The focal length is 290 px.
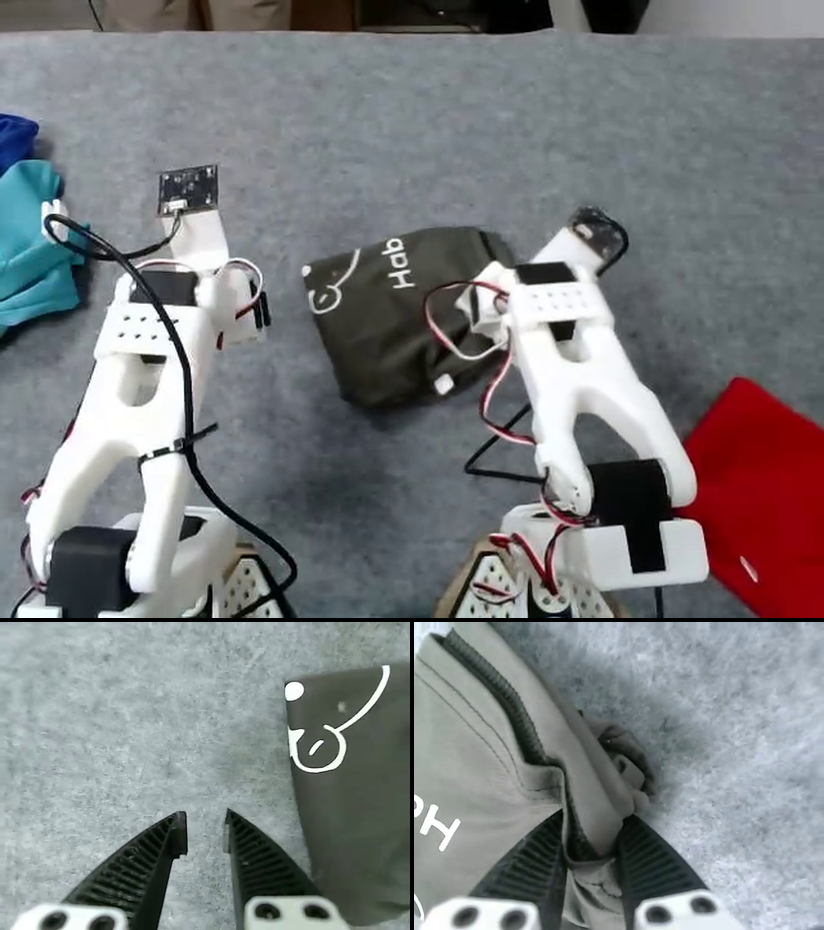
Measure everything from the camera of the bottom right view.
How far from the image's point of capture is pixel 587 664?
0.13m

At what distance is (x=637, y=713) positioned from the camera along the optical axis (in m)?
0.13

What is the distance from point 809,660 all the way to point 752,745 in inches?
1.48

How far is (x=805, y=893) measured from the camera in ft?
0.46

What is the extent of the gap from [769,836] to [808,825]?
0.054 feet

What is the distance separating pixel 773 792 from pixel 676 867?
0.07m

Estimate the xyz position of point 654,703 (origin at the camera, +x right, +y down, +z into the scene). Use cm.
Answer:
(1.7, -3.0, 12.7)

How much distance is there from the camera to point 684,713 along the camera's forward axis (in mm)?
126

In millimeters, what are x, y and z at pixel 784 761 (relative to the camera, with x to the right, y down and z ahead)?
(71, -4, 123)

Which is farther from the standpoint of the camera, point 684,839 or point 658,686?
point 684,839

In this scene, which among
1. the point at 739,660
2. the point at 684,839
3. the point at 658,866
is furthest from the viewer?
the point at 684,839

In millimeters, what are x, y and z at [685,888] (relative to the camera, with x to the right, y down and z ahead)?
(20, 34, 84)

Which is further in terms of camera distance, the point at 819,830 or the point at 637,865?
the point at 819,830

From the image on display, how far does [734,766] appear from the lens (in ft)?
0.42

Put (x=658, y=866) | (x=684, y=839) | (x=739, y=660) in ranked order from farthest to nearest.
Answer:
(x=684, y=839) → (x=739, y=660) → (x=658, y=866)

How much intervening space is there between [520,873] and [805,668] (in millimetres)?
125

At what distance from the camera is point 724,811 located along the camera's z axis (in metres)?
0.14

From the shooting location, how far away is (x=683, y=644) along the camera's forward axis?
0.12 meters

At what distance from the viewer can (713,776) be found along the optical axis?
5.20 inches

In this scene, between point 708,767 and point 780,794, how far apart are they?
33 mm

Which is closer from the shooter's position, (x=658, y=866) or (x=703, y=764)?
(x=658, y=866)

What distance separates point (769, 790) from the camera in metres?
0.13
